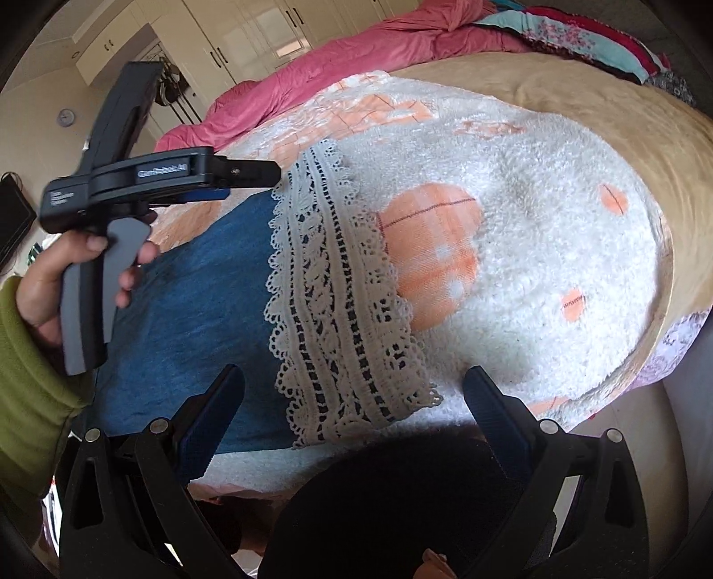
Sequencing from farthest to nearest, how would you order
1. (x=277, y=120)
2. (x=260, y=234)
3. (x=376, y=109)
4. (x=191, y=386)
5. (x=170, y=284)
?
(x=277, y=120)
(x=376, y=109)
(x=170, y=284)
(x=260, y=234)
(x=191, y=386)

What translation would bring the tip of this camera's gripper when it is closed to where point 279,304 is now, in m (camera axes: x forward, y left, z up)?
(0.006, 0.039, 0.030)

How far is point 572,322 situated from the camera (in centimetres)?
10.1

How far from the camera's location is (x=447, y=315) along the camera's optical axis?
0.118m

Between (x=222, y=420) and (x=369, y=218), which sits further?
(x=369, y=218)

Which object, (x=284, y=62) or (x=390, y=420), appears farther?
(x=284, y=62)

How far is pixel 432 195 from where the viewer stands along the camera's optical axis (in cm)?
15.0

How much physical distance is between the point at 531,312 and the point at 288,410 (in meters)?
0.120

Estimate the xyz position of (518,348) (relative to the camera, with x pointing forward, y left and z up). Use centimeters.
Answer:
(10.6, -7.4, -2.5)

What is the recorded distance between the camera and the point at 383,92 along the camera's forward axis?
14.09 inches

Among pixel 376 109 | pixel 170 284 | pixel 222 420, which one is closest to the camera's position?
pixel 222 420

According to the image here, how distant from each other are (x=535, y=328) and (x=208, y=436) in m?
0.140

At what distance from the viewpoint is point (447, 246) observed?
13.0 cm

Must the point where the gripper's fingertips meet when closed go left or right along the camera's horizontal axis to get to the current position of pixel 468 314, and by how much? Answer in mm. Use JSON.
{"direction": "right", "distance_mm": 50}

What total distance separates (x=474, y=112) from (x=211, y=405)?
32.1 cm

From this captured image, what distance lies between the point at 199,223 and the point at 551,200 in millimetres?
387

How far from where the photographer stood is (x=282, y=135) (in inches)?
17.37

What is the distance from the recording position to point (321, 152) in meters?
0.178

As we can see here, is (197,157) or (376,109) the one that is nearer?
(197,157)

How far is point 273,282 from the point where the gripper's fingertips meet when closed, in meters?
0.066

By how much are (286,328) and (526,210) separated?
14.0 cm

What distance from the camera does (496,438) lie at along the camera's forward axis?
73 mm

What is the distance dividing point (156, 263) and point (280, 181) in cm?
18.6

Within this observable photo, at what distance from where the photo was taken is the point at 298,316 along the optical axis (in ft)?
0.414

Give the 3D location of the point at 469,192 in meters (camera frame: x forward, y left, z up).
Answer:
(0.144, -0.068, 0.060)

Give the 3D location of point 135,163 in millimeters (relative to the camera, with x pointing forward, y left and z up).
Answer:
(96, 115, 68)

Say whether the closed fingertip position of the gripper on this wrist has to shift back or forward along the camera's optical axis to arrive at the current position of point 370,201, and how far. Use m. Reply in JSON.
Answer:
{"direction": "forward", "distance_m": 0.039}
